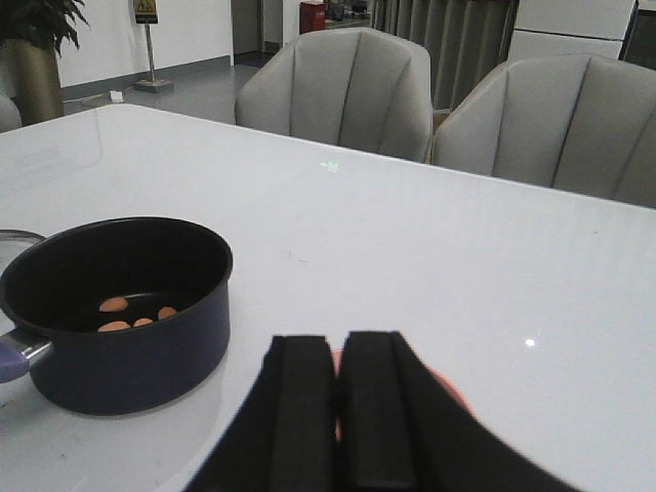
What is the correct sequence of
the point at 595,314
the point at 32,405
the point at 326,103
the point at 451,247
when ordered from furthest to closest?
the point at 326,103 > the point at 451,247 > the point at 595,314 > the point at 32,405

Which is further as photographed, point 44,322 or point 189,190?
point 189,190

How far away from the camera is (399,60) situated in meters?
1.145

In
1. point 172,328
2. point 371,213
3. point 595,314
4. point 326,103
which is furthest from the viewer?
point 326,103

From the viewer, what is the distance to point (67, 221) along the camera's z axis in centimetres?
64.4

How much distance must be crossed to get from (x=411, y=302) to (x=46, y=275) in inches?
13.34

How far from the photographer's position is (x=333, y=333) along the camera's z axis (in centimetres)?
47.3

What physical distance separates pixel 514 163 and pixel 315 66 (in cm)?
51.7

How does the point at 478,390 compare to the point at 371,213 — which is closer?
the point at 478,390

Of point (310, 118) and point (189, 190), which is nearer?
point (189, 190)

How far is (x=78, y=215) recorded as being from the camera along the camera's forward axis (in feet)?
2.164

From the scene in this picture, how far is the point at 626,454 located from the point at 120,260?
45.1cm

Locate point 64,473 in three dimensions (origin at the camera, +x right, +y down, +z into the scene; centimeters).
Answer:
(-17.3, 15.8, 33.6)

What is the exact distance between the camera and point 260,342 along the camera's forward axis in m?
0.456

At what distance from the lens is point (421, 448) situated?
0.076 meters

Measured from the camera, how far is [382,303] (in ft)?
1.703

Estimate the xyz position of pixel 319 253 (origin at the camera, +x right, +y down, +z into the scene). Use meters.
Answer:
(-0.007, 0.023, 0.601)

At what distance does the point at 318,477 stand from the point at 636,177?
3.474 feet

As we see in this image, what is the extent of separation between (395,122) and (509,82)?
0.813ft

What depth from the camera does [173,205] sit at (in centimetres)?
69.8

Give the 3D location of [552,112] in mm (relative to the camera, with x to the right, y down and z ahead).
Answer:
(470, -251, 1048)

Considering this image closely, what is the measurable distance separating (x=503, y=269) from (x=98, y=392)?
1.443 ft

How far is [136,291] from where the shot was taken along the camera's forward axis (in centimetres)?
50.0
